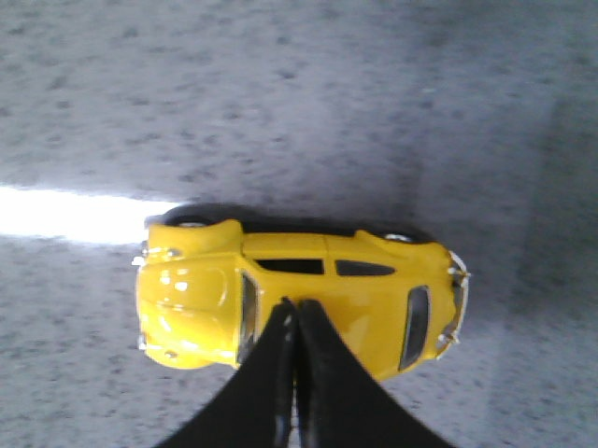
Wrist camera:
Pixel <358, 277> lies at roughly 5.1 in from the camera.
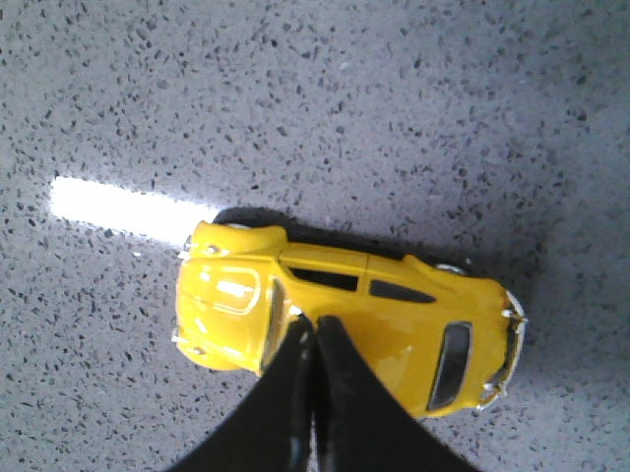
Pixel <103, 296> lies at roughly 6.8 in from the camera.
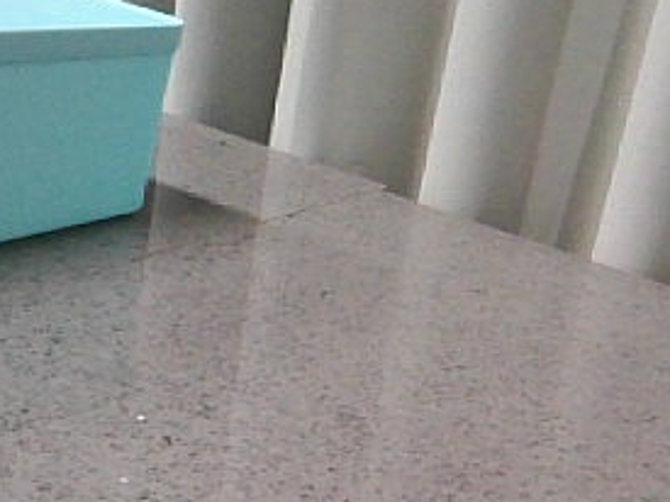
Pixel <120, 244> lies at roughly 23.2 in from the camera.
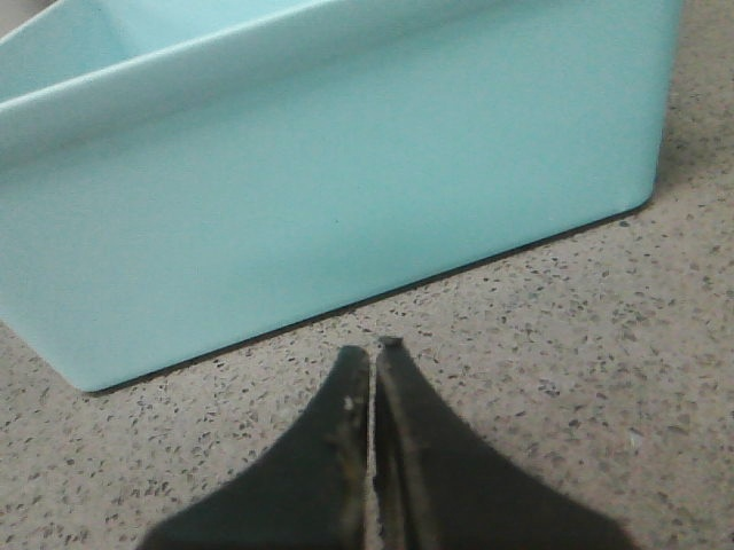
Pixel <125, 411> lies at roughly 7.5 in from the camera.
